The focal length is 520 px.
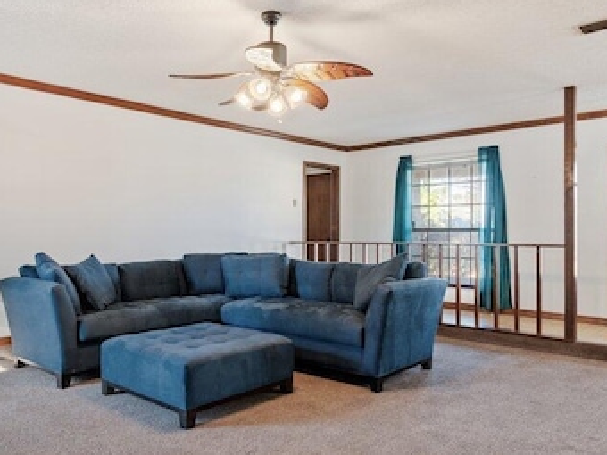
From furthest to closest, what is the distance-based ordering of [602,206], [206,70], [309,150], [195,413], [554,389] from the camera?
1. [309,150]
2. [602,206]
3. [206,70]
4. [554,389]
5. [195,413]

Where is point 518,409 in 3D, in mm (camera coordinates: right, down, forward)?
(1299, 1112, 3250)

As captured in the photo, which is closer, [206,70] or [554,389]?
[554,389]

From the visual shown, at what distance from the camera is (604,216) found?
5.94 metres

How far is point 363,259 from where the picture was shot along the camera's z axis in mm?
7636

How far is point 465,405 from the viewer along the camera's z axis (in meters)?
3.29

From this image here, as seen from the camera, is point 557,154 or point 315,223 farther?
point 315,223

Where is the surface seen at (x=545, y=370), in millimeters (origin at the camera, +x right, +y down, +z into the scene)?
(1880, 1123, 4197)

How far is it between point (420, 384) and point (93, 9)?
3.32m

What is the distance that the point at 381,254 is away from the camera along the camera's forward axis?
7.83 meters

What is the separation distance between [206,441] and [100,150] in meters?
3.48

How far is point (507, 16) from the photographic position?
341 cm

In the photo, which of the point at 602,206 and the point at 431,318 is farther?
the point at 602,206

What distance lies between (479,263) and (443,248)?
1.98 feet

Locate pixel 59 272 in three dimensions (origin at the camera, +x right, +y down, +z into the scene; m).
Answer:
(-1.84, 0.34, 3.77)

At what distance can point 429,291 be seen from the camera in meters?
4.04

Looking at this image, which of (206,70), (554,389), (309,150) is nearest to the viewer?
(554,389)

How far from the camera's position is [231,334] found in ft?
11.3

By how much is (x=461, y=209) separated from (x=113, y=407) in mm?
5318

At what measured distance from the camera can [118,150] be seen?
17.3 feet

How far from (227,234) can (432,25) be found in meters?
3.70

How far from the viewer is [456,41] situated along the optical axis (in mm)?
3849

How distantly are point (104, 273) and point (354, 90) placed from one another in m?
2.87
